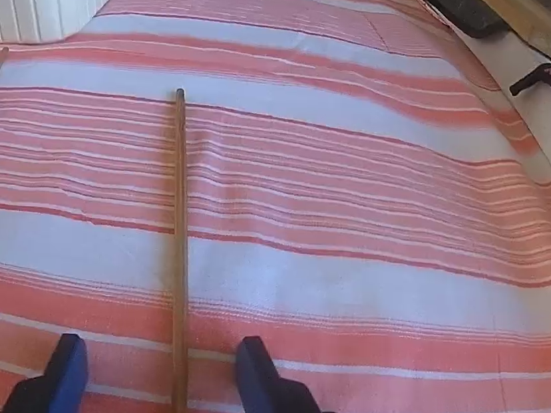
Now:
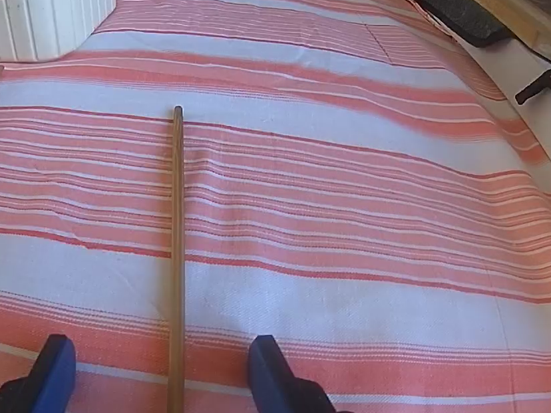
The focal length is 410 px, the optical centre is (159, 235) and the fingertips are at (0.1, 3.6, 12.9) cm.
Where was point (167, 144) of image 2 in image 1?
[169, 125]
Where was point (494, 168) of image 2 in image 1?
[486, 156]
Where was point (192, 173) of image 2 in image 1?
[194, 153]
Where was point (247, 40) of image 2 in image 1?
[246, 25]
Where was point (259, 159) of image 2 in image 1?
[258, 141]
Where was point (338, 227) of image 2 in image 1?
[333, 208]
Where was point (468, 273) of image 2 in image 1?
[458, 255]
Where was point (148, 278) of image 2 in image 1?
[152, 252]
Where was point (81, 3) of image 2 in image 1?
out of view
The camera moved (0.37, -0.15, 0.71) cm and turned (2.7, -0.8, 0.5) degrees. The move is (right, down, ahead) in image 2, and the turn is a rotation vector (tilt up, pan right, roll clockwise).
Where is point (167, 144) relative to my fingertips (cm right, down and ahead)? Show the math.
In image 1: (169, 125)
Lens distortion: small
Without the rotation = (169, 125) rotated by (-2.7, 0.8, -0.5) degrees = (174, 145)
Shift in x = 174 − 167 = 7 px, too small to triangulate
Depth ≈ 18.7 cm
Right of the camera = (x − centre x) × depth ÷ focal length = (167 − 159) × 18.7 ÷ 410 = 0.4 cm
Down from the camera = (y − centre y) × depth ÷ focal length = (144 − 235) × 18.7 ÷ 410 = -4.2 cm
From the fingertips = (right, down, depth) − fingertips = (0.4, -4.2, 18.7) − (0.1, 3.6, 12.9) = (0.3, -7.8, 5.8) cm
Would closing now pinch that exact spot? no
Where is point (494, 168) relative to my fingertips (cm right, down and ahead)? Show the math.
In image 1: (486, 156)
Lens distortion: too large to triangulate
Depth ≈ 17.7 cm
Right of the camera ≈ 19.6 cm
Down from the camera ≈ -3.9 cm
From the fingertips = (right, down, depth) − fingertips = (19.6, -3.9, 17.7) − (0.1, 3.6, 12.9) = (19.5, -7.5, 4.8) cm
Would closing now pinch that exact spot? no
